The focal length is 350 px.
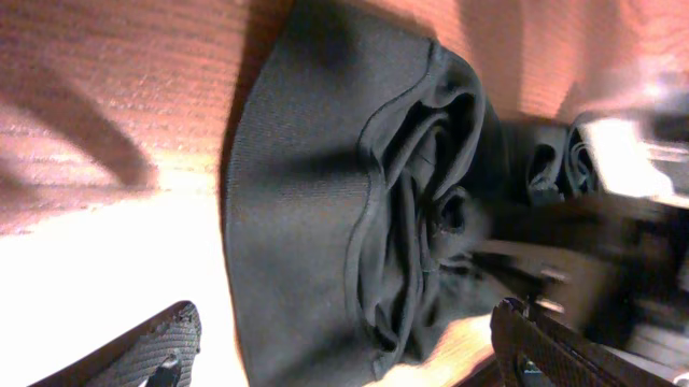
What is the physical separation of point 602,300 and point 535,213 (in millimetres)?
48

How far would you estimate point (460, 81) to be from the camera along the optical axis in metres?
0.184

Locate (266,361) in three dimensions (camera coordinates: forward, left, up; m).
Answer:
(0.170, 0.039, -0.082)

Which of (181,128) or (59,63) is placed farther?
(181,128)

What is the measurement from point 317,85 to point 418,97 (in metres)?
0.058

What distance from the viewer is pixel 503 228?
0.575 feet

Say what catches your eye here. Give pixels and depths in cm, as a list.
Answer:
- rumpled black fabric (312, 215): 15.4 cm

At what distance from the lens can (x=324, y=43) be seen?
13.4 centimetres

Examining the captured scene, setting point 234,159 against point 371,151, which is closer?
point 234,159

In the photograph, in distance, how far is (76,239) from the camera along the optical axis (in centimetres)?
10.8

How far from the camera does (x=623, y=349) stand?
12.9cm

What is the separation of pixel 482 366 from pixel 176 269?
0.374 m

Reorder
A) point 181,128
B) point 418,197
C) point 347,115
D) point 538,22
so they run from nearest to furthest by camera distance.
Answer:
point 181,128 → point 347,115 → point 418,197 → point 538,22

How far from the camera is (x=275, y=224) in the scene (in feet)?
0.480

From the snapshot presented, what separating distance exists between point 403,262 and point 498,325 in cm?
11.0

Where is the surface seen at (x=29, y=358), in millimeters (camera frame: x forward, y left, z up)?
(111, 102, -53)

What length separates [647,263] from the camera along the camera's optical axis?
13.1 centimetres

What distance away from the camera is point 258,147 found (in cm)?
13.3
